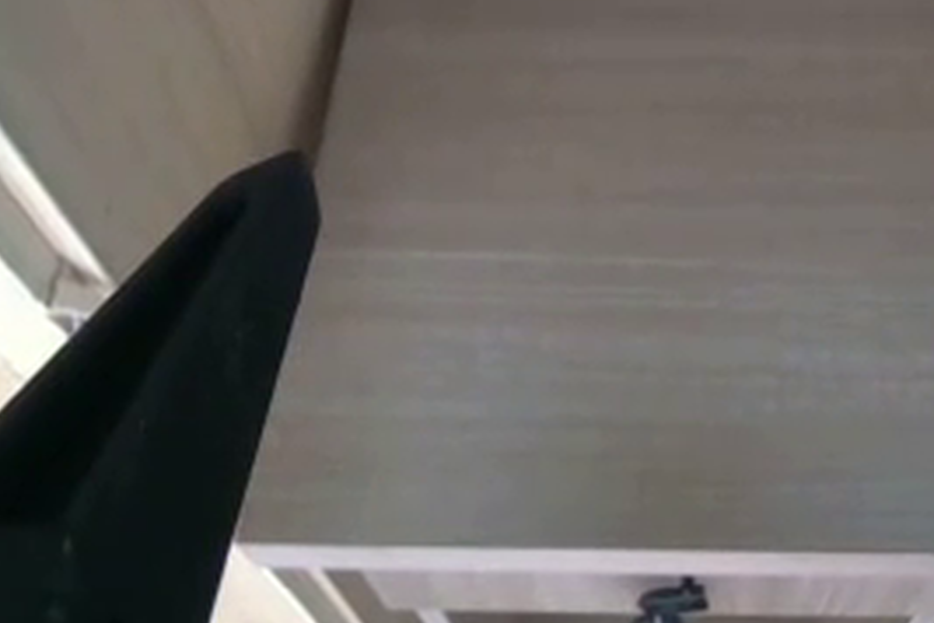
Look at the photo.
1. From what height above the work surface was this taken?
It's 17.1 in up.
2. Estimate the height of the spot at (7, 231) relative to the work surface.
It's 5.4 in up.
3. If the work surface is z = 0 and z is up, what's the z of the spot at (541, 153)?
It's 0.0 in up.
